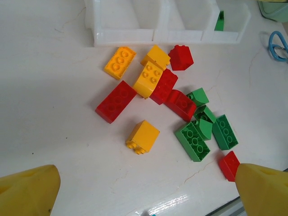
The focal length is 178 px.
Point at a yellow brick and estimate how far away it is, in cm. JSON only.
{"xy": [143, 137], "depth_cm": 26.0}
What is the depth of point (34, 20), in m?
0.27
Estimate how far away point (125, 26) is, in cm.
34.3
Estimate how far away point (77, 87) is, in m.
0.27
